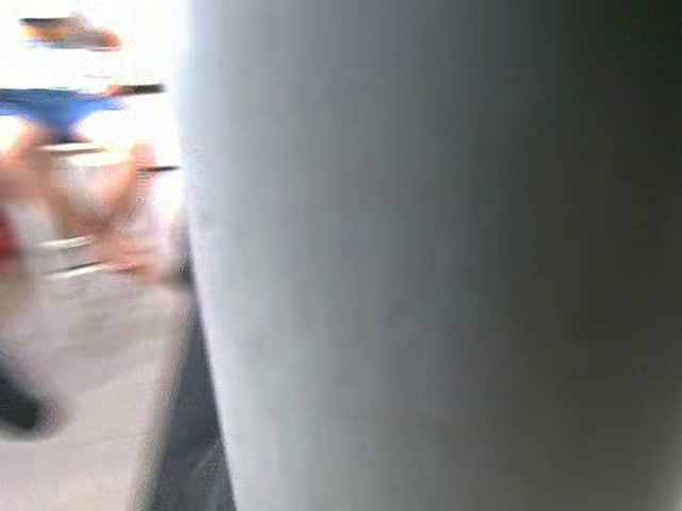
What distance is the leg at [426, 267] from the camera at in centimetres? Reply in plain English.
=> That's 5.7 cm.
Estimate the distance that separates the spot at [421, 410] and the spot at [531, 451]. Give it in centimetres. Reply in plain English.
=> It comes to 1.9 cm.
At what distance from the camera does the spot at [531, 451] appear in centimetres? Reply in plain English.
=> 6.7 cm from the camera.
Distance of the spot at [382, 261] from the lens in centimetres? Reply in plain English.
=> It's about 5.9 cm away.
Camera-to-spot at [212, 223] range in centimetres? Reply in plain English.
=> 6.3 cm or so.
